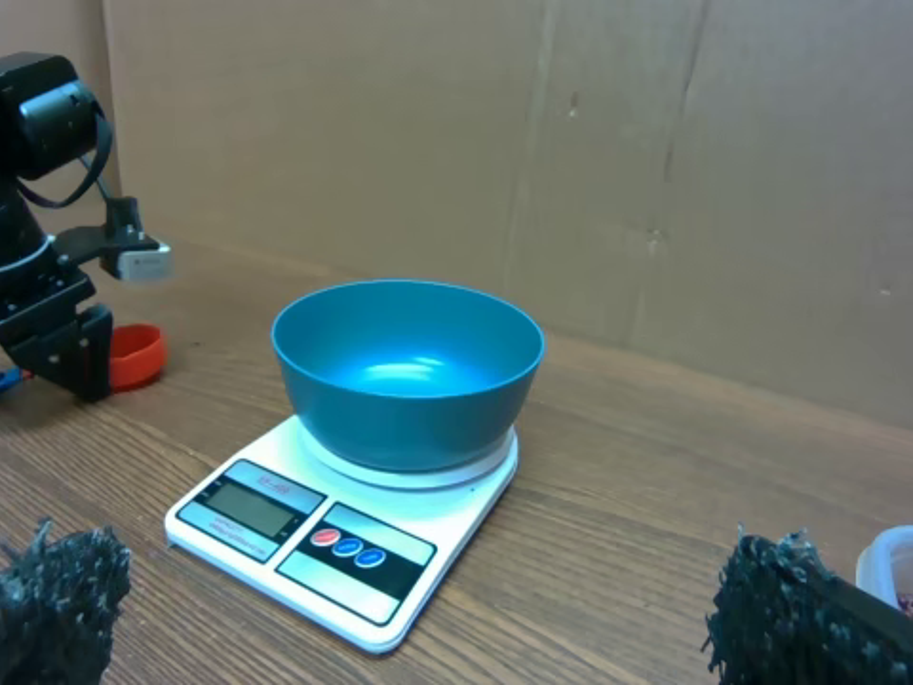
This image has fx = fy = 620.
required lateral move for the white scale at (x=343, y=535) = left
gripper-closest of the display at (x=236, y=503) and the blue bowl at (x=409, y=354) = the display
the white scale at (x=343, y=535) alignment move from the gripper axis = 0.047 meters left; 0.164 meters down
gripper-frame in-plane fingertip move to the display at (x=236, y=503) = 0.111 meters left; 0.159 meters down
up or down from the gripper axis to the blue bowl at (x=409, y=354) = down
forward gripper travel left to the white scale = 0.187 meters
